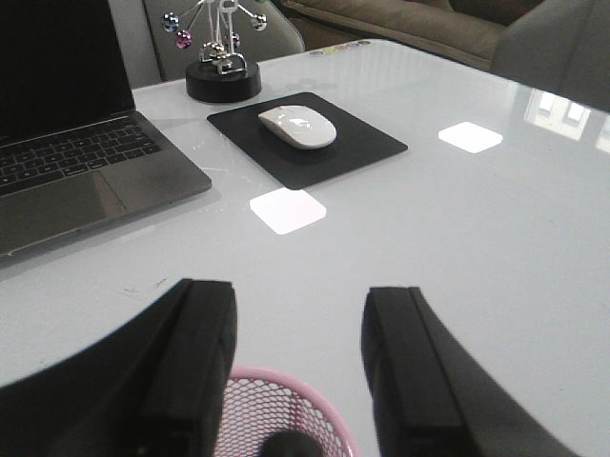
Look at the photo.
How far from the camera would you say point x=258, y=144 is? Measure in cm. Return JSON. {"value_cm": 54}
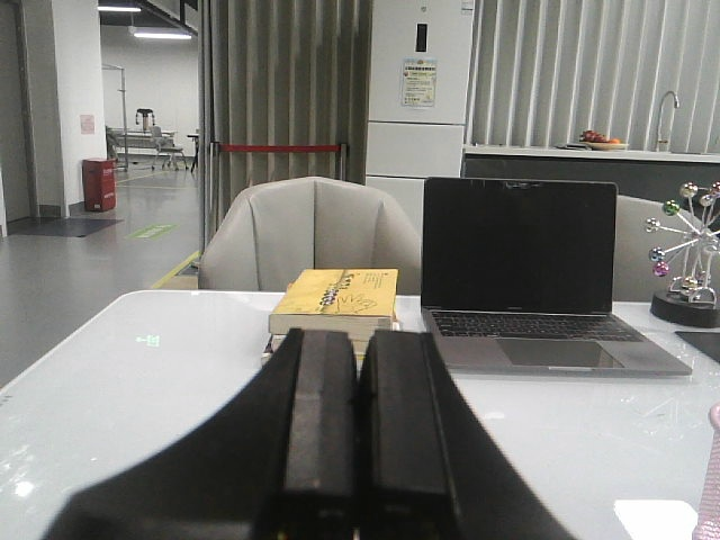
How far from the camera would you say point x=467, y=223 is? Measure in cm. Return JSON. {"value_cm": 85}
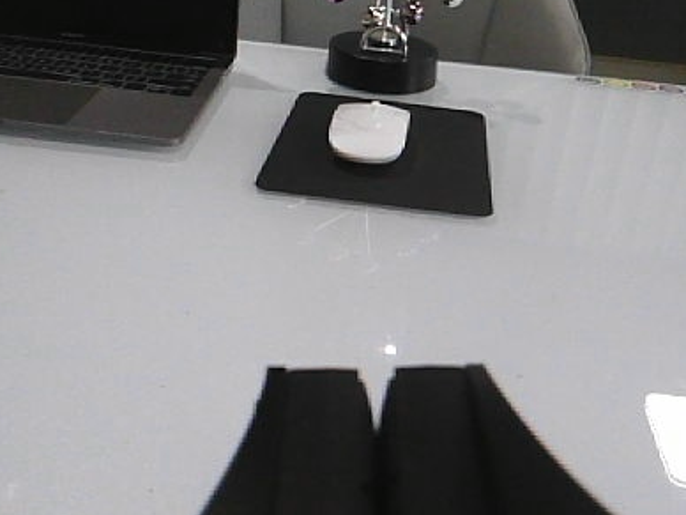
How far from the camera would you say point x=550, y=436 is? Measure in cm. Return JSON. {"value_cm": 40}
